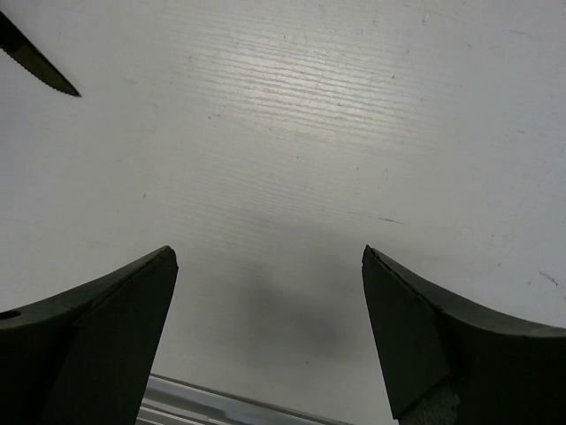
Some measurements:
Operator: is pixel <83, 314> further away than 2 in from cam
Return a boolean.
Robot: true
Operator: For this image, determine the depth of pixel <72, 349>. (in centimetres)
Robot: 7.6 cm
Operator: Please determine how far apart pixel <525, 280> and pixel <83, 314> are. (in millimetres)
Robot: 262 mm
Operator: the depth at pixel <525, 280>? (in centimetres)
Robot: 23.3 cm
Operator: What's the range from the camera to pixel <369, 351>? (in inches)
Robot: 9.8 in
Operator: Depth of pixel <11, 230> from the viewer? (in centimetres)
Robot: 25.6 cm
